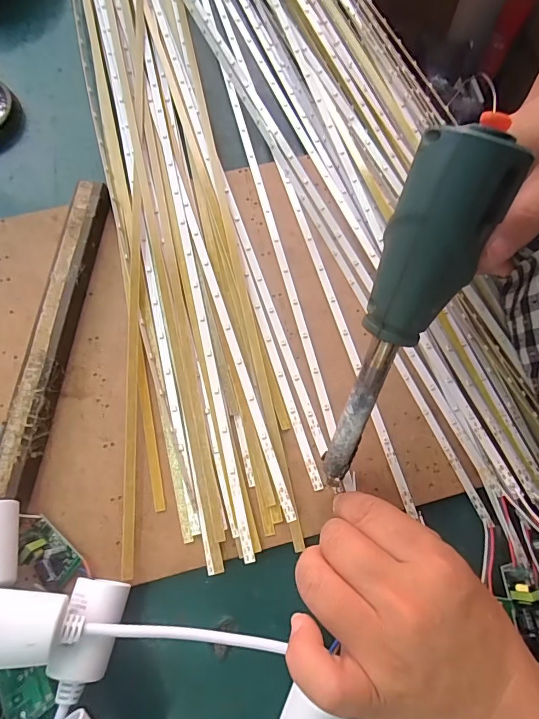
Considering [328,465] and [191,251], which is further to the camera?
[191,251]

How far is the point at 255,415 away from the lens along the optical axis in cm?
25.3

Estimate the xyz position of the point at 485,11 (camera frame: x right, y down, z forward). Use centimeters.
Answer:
(45.7, -73.1, 82.3)

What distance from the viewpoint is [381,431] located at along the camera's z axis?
0.831 ft

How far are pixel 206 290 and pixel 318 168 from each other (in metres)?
0.131

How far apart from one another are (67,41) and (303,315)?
30.4cm

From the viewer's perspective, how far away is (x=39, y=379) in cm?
25.7

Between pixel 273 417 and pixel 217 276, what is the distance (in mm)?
108

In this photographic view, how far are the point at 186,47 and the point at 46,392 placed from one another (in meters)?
0.294

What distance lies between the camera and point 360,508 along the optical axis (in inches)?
7.81

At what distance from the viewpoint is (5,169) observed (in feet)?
1.041

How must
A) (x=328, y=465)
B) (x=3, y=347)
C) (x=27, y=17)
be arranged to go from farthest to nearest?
(x=27, y=17)
(x=3, y=347)
(x=328, y=465)

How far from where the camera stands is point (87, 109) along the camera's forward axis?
323mm

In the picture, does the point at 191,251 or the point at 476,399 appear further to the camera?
the point at 191,251

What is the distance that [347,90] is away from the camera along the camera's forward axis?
311 millimetres

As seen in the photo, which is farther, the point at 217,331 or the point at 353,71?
the point at 353,71

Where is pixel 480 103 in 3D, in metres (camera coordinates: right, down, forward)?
(0.490, -0.590, 0.905)

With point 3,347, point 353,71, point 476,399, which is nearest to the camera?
point 476,399

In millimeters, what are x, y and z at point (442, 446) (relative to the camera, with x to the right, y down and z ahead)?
(110, 55, 250)

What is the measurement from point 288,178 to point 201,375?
16.2 cm

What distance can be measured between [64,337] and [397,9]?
0.961 m

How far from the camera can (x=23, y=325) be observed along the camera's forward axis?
284mm

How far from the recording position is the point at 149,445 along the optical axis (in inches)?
10.16
